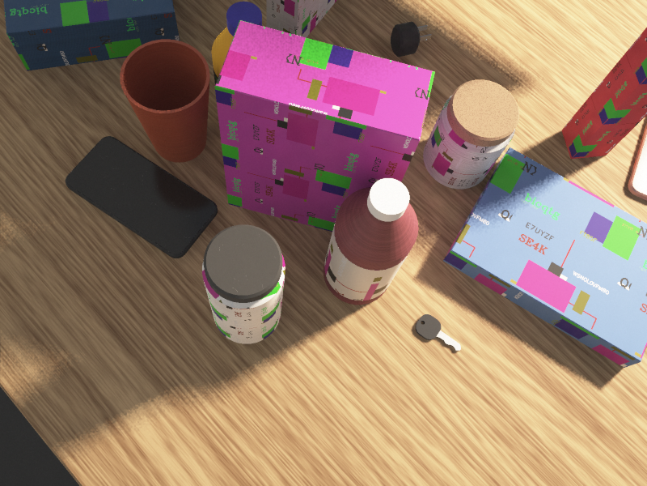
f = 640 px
### Range to the phone at (x=142, y=196) in m?
Estimated at 0.64 m.

### Guess how far the jar at (x=244, y=283) is from the lens. I need it in m.
Its depth is about 0.47 m.

### how far between the jar at (x=244, y=283) and the key at (x=433, y=330)
I need it in m.
I get 0.23 m.

### Depth reading at the key at (x=433, y=330) in m?
Around 0.62 m.

### Measure how far the cup at (x=169, y=88) and pixel (x=264, y=188) are from each other. I need it in m.
Roughly 0.15 m in a straight line.

### please estimate depth for pixel (x=167, y=188)
I need it in m.
0.65 m or so.

### Roughly how far is pixel (x=208, y=287) from the phone at (x=142, y=196) in the actual scene in m?
Roughly 0.20 m in a straight line.

### pixel (x=290, y=268) or pixel (x=234, y=240) nearer to camera
Pixel (x=234, y=240) is closer.

